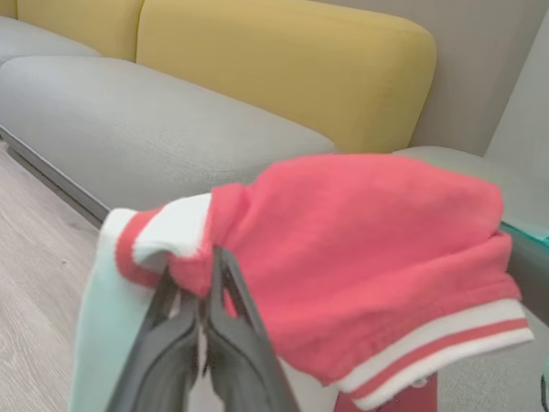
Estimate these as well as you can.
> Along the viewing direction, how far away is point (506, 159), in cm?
It's about 162.1 cm away.
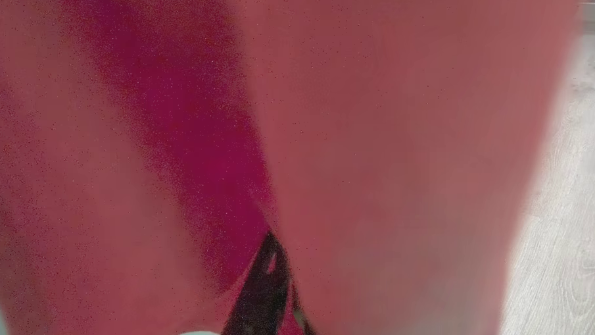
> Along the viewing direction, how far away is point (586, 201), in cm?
It's about 94.7 cm away.
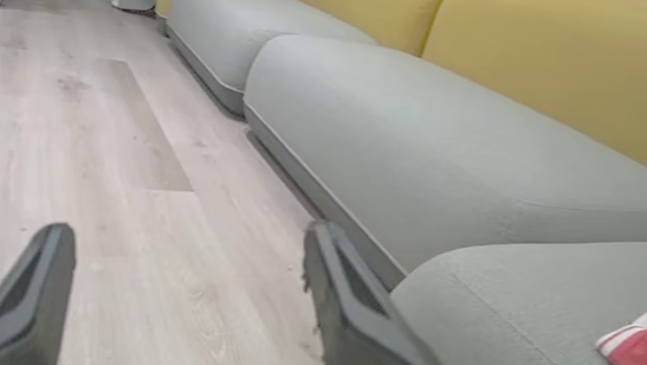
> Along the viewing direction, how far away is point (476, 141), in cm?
It's about 116.0 cm away.
